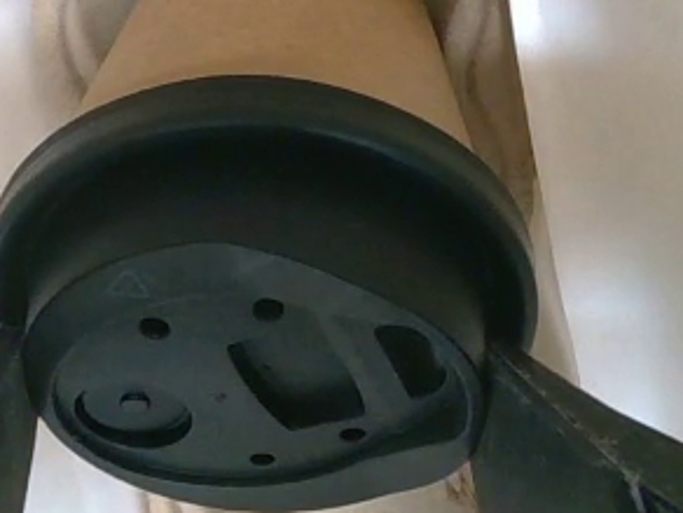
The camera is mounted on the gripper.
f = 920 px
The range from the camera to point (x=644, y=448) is 3.9 inches.
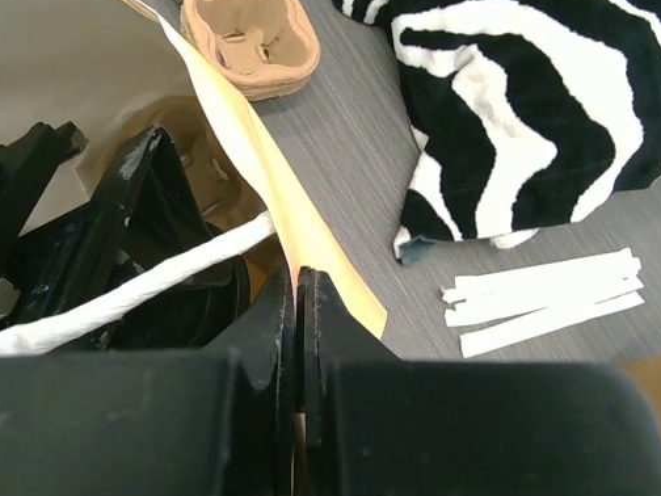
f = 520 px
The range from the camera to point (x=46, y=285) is 5.3 inches.
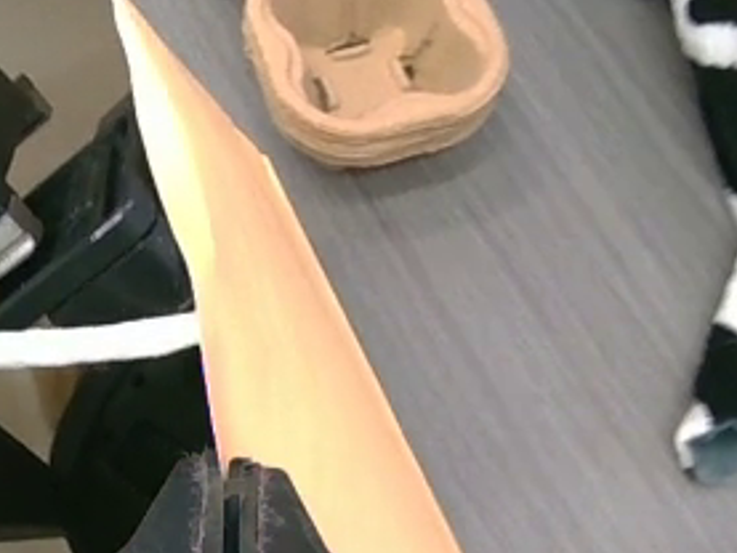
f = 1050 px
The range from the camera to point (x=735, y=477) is 18.2 inches.
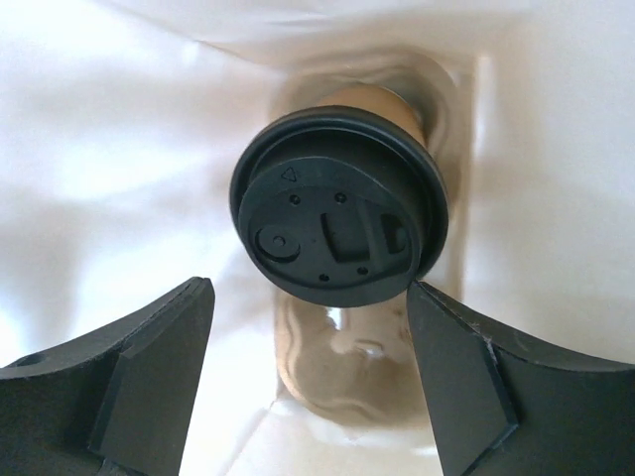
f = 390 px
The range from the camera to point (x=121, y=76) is 11.0 inches.
